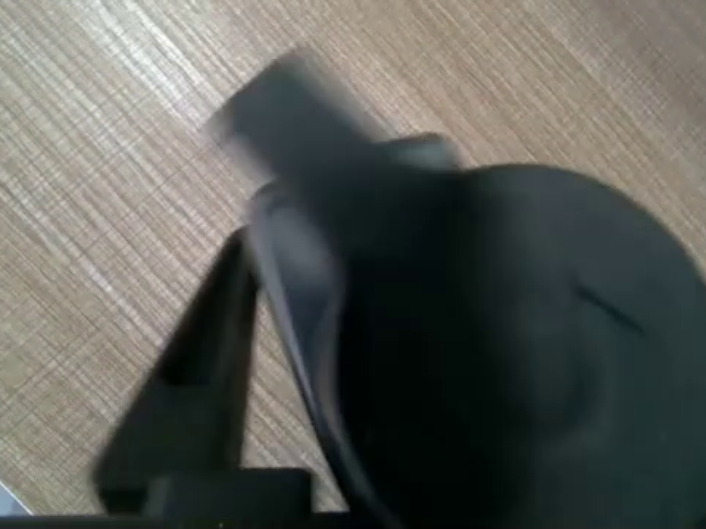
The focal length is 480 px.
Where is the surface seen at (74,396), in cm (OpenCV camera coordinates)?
(-8.9, 4.2, 14.7)

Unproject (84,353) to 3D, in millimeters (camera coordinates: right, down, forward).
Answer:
(-87, 29, 149)

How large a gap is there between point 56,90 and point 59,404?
10.6cm

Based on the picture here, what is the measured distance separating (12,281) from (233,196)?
7.6cm

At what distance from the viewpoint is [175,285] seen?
6.21 inches

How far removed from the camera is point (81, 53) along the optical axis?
0.530 ft

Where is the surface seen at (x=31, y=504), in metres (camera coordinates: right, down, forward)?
(-0.101, 0.076, 0.144)

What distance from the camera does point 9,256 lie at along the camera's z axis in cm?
14.9

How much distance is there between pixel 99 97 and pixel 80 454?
0.120 m

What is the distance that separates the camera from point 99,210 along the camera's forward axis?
156mm

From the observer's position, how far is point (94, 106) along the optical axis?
16.0 cm

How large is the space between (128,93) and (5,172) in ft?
0.160

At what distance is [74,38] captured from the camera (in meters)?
0.161

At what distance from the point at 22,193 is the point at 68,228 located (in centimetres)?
1.9

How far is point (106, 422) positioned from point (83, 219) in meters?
0.067

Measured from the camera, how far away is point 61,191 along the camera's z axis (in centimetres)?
15.5

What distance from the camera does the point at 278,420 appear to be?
0.160 meters

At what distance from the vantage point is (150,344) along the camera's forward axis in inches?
6.05
